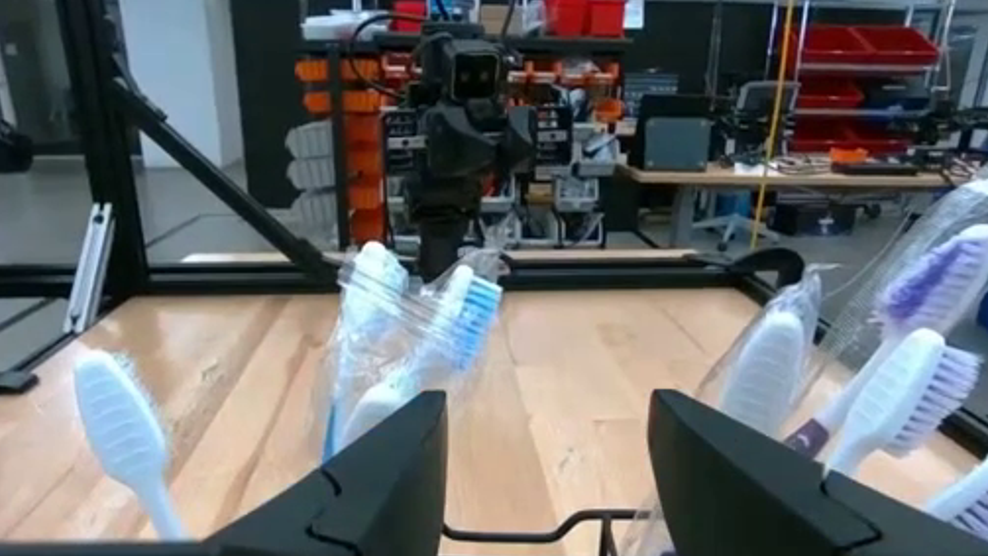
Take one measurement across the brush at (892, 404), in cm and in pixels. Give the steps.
Real size ~ 1.9 cm
Edges: (867, 380), (927, 436)
Size in the image = sqrt((927 - 867)**2 + (436 - 380)**2) = 82 px
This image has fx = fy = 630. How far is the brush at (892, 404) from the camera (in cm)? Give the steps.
Depth = focal length * real size / size in the image = 630 * 1.9 / 82 = 14.6 cm
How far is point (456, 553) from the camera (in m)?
0.34
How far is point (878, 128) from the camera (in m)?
4.57
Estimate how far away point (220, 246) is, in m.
3.79
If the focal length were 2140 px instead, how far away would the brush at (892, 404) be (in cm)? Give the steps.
Depth = focal length * real size / size in the image = 2140 * 1.9 / 82 = 49.6 cm
